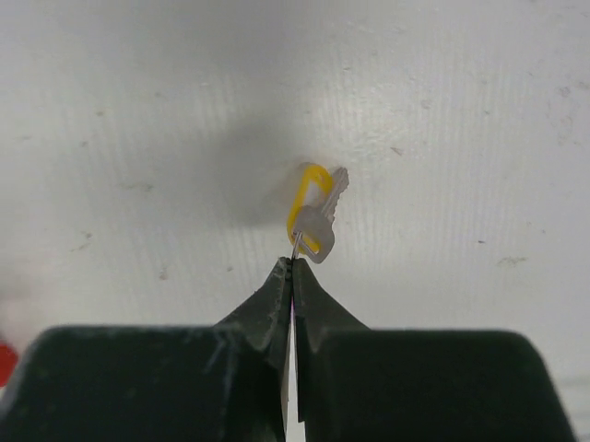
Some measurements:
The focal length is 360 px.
<question>depth from camera for the surface at [11, 191]
[A] 79.8 centimeters
[B] 37.3 centimeters
[C] 17.5 centimeters
[D] 8.2 centimeters</question>
<answer>[C] 17.5 centimeters</answer>
<question>For this image, is the surface at [125, 105] less than 8.7 centimeters away from the camera?
[A] Yes
[B] No</question>
<answer>[B] No</answer>
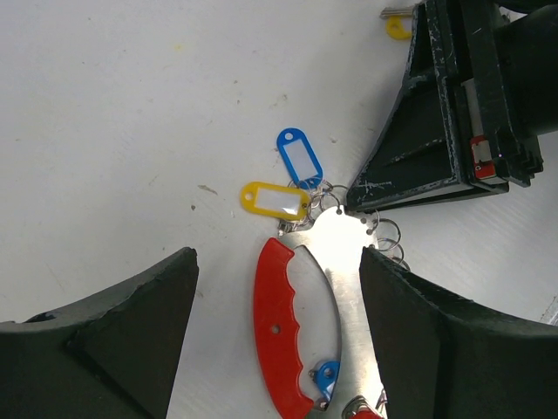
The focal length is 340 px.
<question>depth from camera for the surface at [282, 141]
[A] 35.3 centimeters
[B] 17.8 centimeters
[C] 25.1 centimeters
[D] 12.6 centimeters</question>
<answer>[C] 25.1 centimeters</answer>
<question>For this image, is the surface at [164, 337] less than 20 centimeters away from the camera?
[A] No
[B] Yes</question>
<answer>[B] Yes</answer>
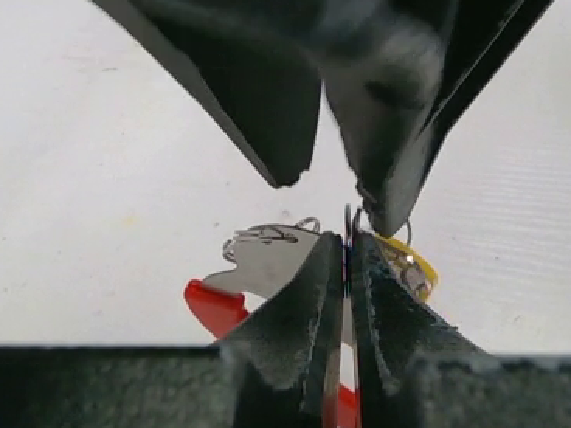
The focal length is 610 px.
<question>depth from camera for the surface at [50, 203]
[A] 39.3 centimeters
[B] 20.2 centimeters
[C] 10.4 centimeters</question>
<answer>[A] 39.3 centimeters</answer>
<question>For this image, is the surface at [329, 321] less than 4 centimeters away from the camera?
[A] No
[B] Yes</question>
<answer>[A] No</answer>
